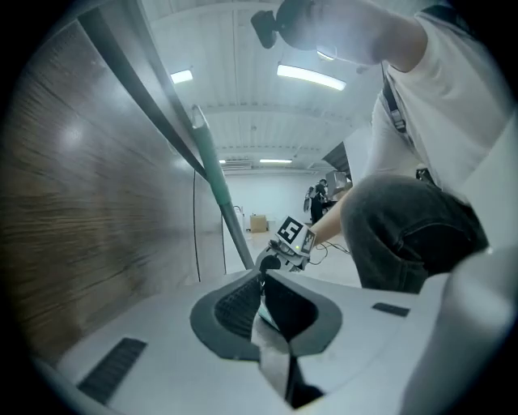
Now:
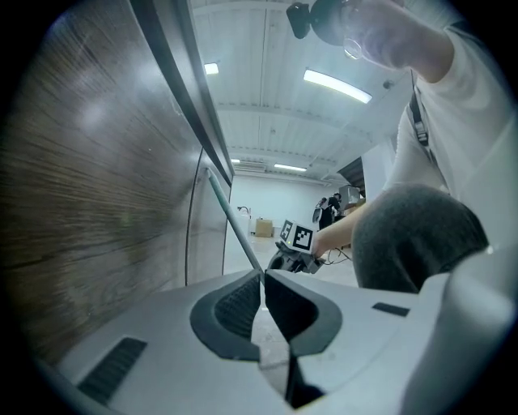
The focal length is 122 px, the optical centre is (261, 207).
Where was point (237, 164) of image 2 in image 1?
[223, 165]
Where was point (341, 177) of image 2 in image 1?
[326, 163]
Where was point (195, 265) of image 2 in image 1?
[203, 263]
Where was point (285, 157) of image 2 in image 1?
[269, 151]
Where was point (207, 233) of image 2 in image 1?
[204, 237]
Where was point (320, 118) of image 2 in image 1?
[299, 110]
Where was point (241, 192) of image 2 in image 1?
[231, 191]
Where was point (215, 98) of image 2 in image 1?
[190, 104]
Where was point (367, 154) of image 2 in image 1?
[348, 138]
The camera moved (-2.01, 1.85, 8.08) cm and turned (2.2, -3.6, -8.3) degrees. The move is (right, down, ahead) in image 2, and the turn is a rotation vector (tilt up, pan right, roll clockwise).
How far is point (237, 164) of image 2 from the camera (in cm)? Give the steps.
Same point in image 1: (223, 165)
Lens distortion: small
Without the rotation = (223, 165) rotated by (-2.2, 3.6, 8.3) degrees = (238, 166)
Parallax in y = 166 - 164 = 2 px, too small to triangulate
Depth ~ 469.0 cm
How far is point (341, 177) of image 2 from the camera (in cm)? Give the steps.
Same point in image 1: (326, 163)
Lens distortion: too large to triangulate
Depth ~ 459.9 cm
